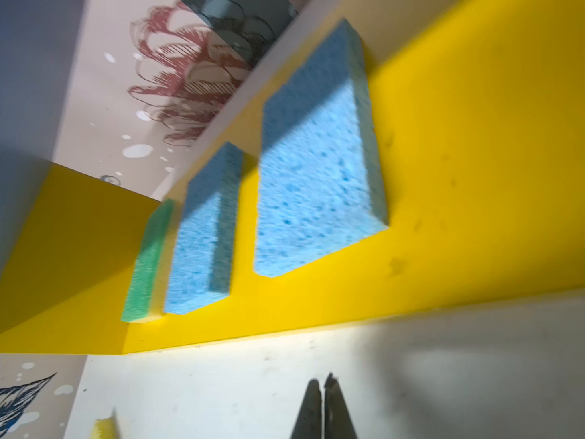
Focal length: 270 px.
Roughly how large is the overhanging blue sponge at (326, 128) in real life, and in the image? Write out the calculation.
Real span ≈ 12.1 cm
Opposite edges: (319, 258), (332, 31)
Span in the image = √((332 - 319)² + (258 - 31)²) = 227 px
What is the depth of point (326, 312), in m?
0.119
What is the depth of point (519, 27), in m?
0.093
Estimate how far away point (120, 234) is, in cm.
35.4
